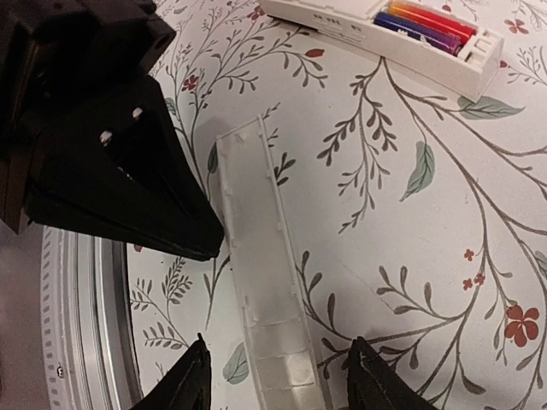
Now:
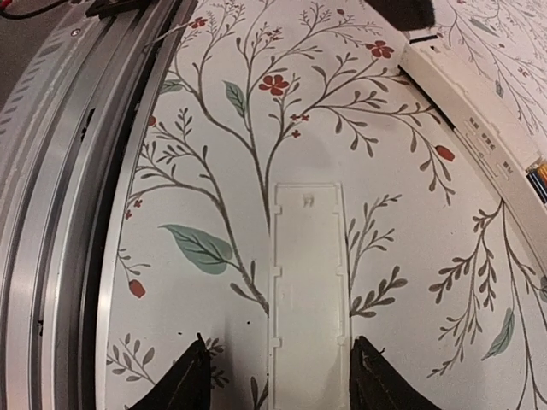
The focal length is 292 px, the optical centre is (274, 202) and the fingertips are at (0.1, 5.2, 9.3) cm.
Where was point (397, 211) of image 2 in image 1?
[278, 115]
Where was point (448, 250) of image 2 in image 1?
[329, 121]
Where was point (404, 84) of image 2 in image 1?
[277, 25]
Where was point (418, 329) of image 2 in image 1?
[315, 194]
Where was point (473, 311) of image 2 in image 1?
[371, 159]
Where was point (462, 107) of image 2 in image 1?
[304, 11]
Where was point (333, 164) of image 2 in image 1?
[229, 110]
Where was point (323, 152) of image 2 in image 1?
[222, 106]
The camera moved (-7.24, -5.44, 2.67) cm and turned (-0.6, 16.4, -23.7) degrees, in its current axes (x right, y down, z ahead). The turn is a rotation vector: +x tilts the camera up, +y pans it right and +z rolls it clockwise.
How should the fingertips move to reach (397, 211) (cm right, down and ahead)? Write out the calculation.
In image 1: (278, 115)
Lens distortion: small
Corrected for the turn = (278, 115) rotated by (0.6, -16.4, 23.7) degrees = (232, 102)
Parallax in x = 232 - 397 = -165 px
Pixels from centre = 232 - 274 = -42 px
Depth = (focal length · move right - pixels from centre · move ahead) / parallax = (292 · (-7.24) - (-42) · 2.67) / (-165) = (-2114.08 - (-112.14)) / (-165) = -2001.94 / (-165) = 12.1 cm
Right of the camera ≈ 5.4 cm
Down from the camera ≈ 0.4 cm
From the fingertips = (right, down, depth) - fingertips = (5.4, 0.4, 12.1) - (0.1, 5.2, 9.3) = (5.3, -4.8, 2.8) cm
Is that point where the fingertips would close? no
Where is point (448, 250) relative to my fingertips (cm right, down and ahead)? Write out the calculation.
In image 1: (329, 121)
Lens distortion: too large to triangulate
Depth ≈ 10.9 cm
Right of the camera ≈ 7.4 cm
Down from the camera ≈ 2.0 cm
From the fingertips = (right, down, depth) - fingertips = (7.4, 2.0, 10.9) - (0.1, 5.2, 9.3) = (7.3, -3.2, 1.6) cm
Is that point where the fingertips would close? no
